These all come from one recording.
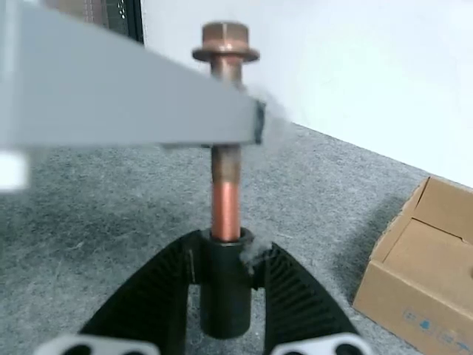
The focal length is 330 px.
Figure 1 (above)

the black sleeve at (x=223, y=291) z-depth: 111 millimeters
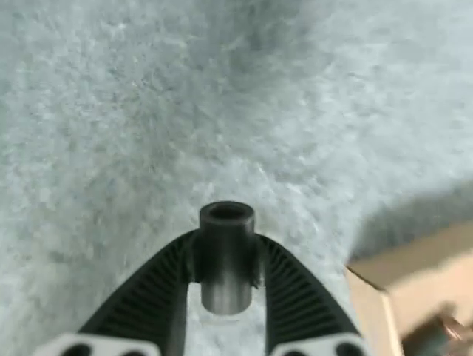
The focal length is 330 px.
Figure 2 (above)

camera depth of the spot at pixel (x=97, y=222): 217 millimeters
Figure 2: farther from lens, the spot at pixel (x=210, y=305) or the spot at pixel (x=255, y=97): The spot at pixel (x=255, y=97)
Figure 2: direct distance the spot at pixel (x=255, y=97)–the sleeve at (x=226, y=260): 144 millimeters
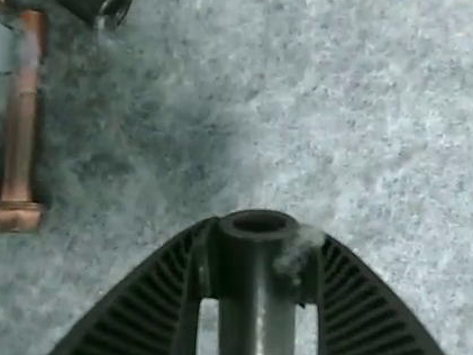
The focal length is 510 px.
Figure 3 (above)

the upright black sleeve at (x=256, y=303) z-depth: 110 millimeters
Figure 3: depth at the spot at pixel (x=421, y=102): 175 millimeters
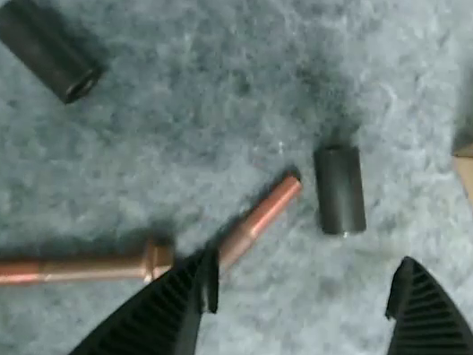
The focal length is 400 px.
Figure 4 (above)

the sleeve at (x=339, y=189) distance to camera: 157 millimeters
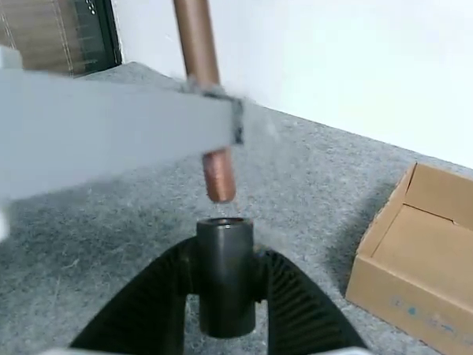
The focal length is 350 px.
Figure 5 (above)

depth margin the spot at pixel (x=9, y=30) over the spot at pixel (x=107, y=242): 285 millimeters
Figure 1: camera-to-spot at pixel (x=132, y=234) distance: 304 millimeters
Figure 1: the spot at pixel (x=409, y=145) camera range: 449 millimeters
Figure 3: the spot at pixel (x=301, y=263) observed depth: 109 millimeters
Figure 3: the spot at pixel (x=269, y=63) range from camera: 177 millimeters
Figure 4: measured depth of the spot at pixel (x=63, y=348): 159 millimeters
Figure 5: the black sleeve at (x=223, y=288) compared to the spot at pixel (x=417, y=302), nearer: The black sleeve at (x=223, y=288)
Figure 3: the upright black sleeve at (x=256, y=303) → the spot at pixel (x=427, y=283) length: 89 millimeters
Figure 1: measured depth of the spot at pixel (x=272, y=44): 524 millimeters
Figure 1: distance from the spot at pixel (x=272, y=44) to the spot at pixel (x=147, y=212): 341 millimeters
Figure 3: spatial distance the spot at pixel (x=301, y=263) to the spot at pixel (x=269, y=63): 90 millimeters
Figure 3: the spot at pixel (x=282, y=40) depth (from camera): 177 millimeters
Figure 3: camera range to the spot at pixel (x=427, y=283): 173 millimeters
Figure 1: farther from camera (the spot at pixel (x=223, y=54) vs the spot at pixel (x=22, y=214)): The spot at pixel (x=22, y=214)
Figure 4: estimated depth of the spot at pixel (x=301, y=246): 169 millimeters
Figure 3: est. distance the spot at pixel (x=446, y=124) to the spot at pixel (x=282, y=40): 66 millimeters
